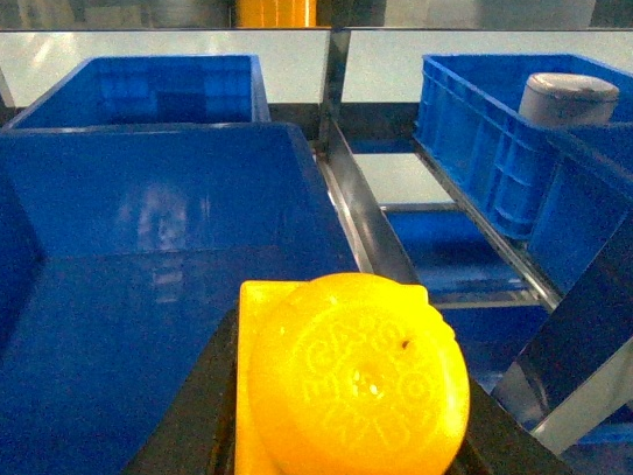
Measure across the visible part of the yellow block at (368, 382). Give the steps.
True size: about 3.4 cm
Edges: (237, 382), (469, 382)
Apparent size = 469 - 237 = 232 px
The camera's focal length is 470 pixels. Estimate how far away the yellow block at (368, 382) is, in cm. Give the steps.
Distance from the camera = focal length * true size / apparent size = 470 * 3.4 / 232 = 6.9 cm
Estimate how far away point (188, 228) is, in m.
0.594
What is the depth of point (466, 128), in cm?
77.8
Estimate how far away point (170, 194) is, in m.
0.566
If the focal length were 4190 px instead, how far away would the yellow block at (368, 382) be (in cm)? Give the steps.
Distance from the camera = focal length * true size / apparent size = 4190 * 3.4 / 232 = 61.4 cm
